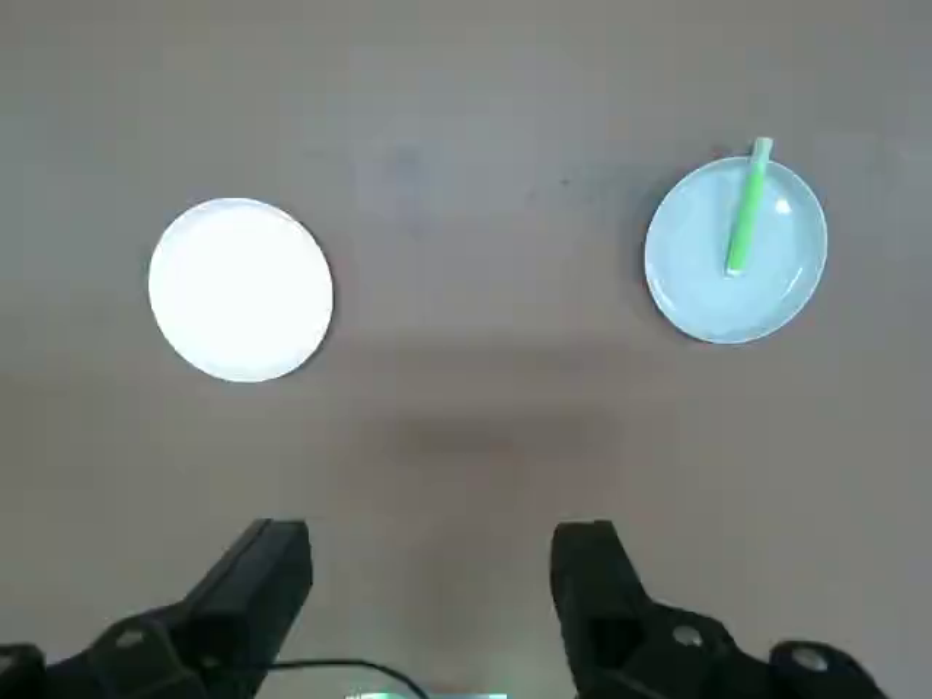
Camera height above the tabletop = 58.8 cm.
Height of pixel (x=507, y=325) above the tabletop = 0.0 cm.
